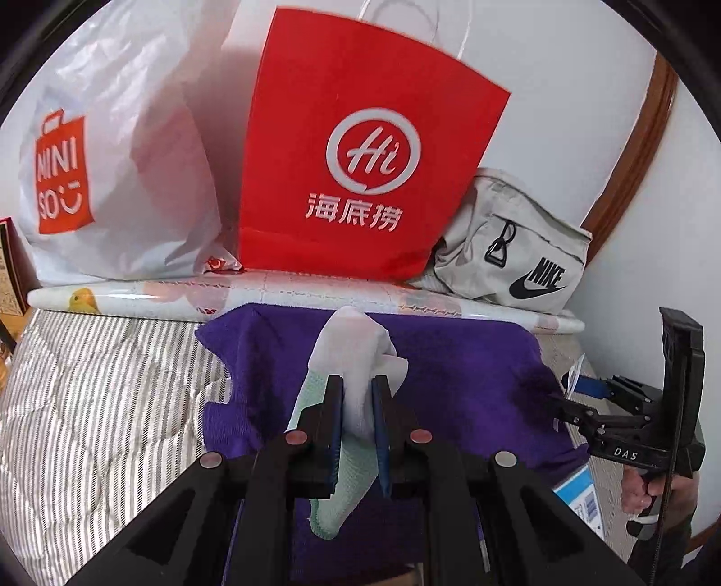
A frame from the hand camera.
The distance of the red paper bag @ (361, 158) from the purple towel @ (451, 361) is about 0.228 m.
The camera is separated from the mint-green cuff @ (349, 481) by 0.118 m.
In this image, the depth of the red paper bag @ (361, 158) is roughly 0.219 m.
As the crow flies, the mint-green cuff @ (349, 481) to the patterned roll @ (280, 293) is 0.170 m.
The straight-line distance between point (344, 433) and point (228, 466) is 0.058 m.
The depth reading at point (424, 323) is 0.278 m.
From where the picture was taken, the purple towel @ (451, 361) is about 0.292 m away.
